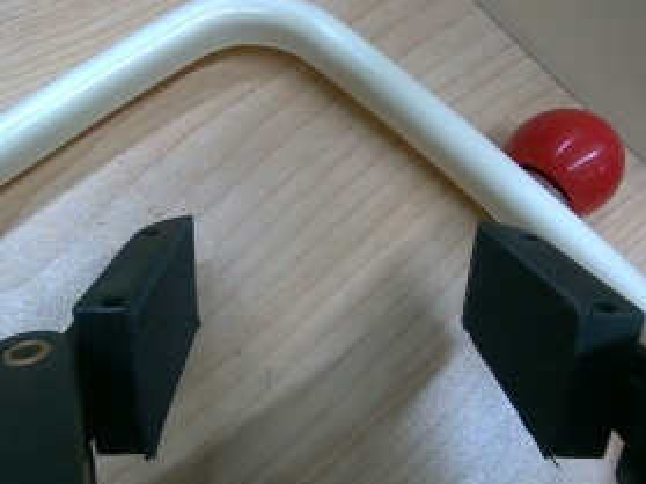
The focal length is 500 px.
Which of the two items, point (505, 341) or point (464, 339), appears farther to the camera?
point (464, 339)

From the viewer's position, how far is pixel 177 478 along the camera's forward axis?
0.094m

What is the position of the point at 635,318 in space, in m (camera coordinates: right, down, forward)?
(0.038, 0.009, 0.064)

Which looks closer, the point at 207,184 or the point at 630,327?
the point at 630,327

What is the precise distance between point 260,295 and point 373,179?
4.0cm

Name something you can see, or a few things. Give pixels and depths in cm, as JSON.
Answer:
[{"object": "red ball", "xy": [568, 158], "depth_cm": 11.0}, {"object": "white tube", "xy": [260, 22], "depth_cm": 11.4}]

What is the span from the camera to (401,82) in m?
0.111

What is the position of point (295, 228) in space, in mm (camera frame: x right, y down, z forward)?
(-7, -3, 115)

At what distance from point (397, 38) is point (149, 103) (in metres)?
0.068

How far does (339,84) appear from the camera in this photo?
4.67 inches

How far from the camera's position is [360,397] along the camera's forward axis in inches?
4.16

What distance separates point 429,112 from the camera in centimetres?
11.0

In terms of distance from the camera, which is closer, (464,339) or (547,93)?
(464,339)

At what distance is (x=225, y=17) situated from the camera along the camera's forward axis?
11.1 centimetres

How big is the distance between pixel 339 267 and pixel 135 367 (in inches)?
2.34

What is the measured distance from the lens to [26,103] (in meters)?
0.095

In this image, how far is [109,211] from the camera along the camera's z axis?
0.356 ft

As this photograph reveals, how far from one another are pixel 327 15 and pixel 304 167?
35 mm
